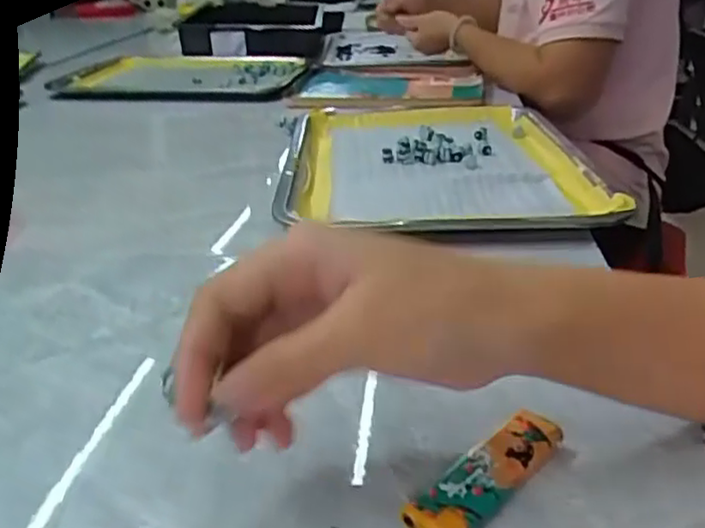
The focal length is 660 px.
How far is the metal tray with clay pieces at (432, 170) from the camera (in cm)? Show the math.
Edge pixels: (272, 207), (635, 200)
True size ≈ 32.8 cm
Size in pixels = √((635 − 272)² + (207 − 200)²) = 363 px
Depth = focal length × true size ÷ size in pixels = 660 × 32.8 ÷ 363 = 59.6 cm
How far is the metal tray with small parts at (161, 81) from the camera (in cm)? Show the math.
Edge pixels: (56, 78), (299, 78)
True size ≈ 34.4 cm
Size in pixels = 299 − 56 = 243 px
Depth = focal length × true size ÷ size in pixels = 660 × 34.4 ÷ 243 = 93.4 cm
